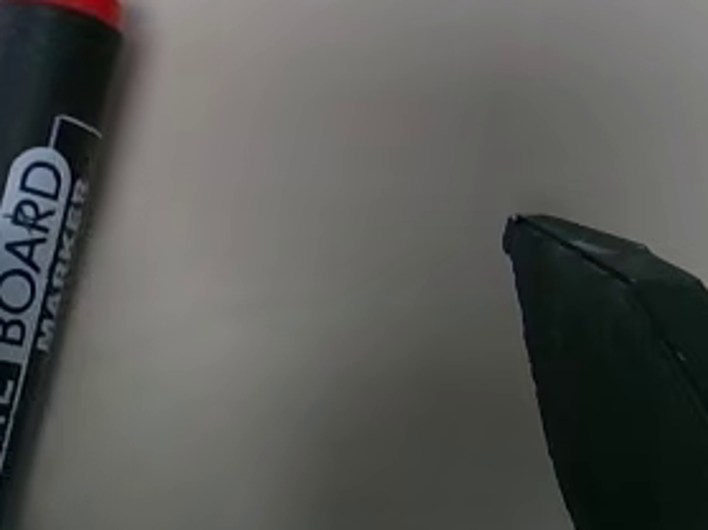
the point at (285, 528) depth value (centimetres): 13.0
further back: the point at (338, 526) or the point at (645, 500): point at (338, 526)
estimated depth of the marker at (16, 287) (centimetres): 11.8
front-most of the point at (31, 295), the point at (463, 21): point at (31, 295)
